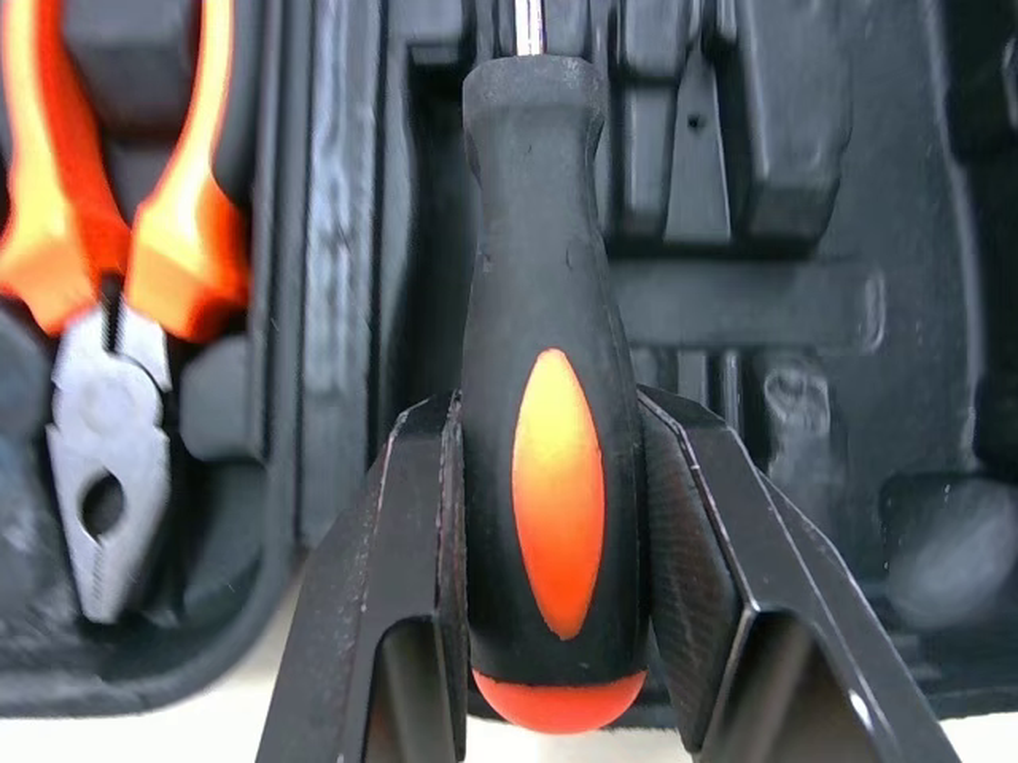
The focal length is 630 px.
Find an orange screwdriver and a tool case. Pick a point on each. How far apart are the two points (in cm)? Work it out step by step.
Orange screwdriver: at (552, 445), depth ≈ 7.5 cm
Tool case: at (807, 178), depth ≈ 11.9 cm
Offset in the image plane ≈ 7.0 cm
Depth offset = 11.9 - 7.5 = 4.4 cm
Distance = √(offset in the image plane² + depth offset²) = √(7.0² + 4.4²) = 8.3 cm
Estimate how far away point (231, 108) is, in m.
0.115
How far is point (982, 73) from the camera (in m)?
0.128
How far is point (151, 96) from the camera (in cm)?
12.6
